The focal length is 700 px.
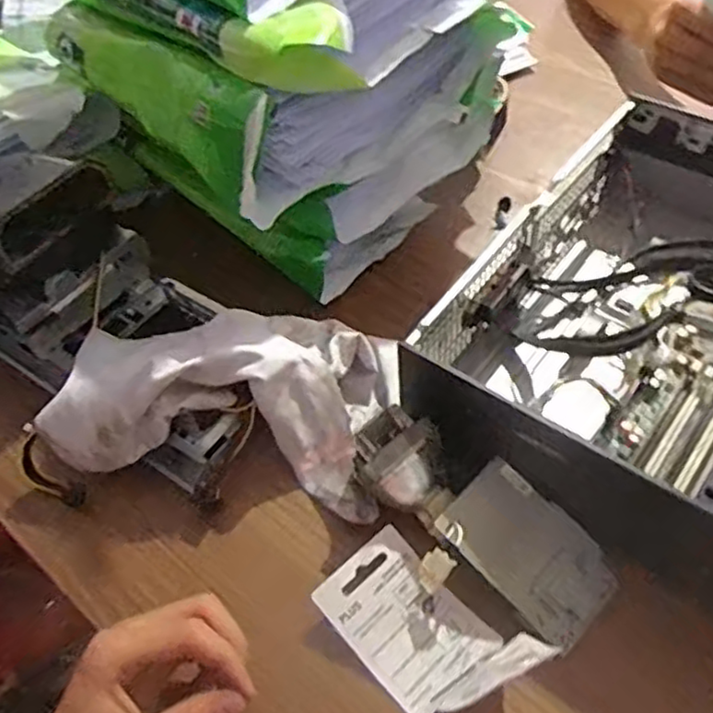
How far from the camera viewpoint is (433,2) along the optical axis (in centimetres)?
53.9

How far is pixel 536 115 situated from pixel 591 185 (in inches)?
7.96

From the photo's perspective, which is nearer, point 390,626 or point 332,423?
point 390,626

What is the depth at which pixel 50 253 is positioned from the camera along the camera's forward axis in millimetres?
542

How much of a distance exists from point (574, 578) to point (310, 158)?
1.148 ft

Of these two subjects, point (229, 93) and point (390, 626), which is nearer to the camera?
point (390, 626)

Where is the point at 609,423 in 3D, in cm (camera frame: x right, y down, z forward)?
(18.0, 4.7, 49.7)

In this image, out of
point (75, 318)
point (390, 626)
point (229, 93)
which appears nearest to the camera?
point (390, 626)

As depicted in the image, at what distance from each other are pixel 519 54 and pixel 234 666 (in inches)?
28.33

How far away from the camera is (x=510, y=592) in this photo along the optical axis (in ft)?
1.399

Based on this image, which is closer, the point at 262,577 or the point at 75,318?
the point at 262,577

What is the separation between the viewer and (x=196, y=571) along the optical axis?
0.481 m

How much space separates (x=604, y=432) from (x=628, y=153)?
10.67 inches

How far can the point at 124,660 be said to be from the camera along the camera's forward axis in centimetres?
35.3

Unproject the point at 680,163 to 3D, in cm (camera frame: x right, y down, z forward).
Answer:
(27.9, -16.6, 60.1)

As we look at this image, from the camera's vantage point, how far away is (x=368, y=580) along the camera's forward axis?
44.5 cm

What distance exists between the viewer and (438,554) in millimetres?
424

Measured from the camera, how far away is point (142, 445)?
497mm

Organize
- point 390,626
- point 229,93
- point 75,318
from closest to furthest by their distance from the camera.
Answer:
point 390,626, point 229,93, point 75,318

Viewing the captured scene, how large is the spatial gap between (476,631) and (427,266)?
33.8 cm

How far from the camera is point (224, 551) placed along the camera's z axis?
1.594ft

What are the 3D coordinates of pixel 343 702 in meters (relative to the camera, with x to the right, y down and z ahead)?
(-0.008, 0.208, 0.420)

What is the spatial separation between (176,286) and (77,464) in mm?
153
